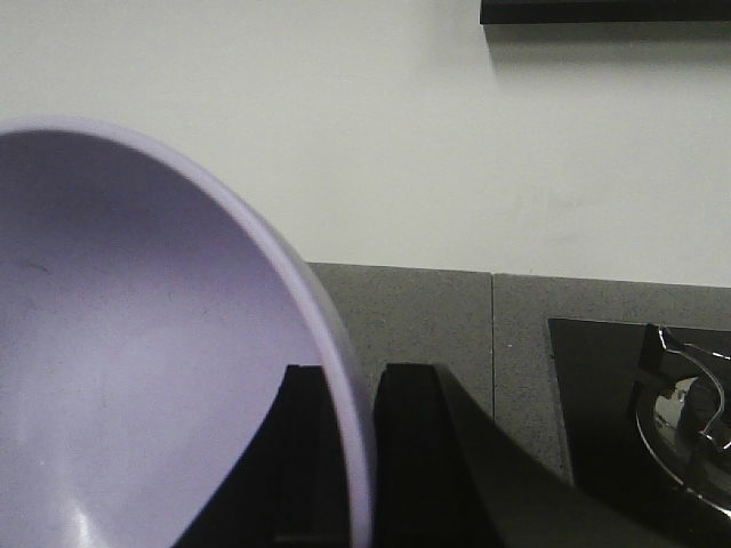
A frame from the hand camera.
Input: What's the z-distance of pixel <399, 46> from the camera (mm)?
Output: 634mm.
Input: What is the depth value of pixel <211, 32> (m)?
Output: 0.671m.
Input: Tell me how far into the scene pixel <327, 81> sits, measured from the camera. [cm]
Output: 66.8cm.
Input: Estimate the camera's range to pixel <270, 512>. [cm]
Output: 7.4cm.
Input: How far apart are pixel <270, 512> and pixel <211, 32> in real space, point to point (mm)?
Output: 690mm.
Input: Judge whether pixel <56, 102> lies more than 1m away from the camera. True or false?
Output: False.
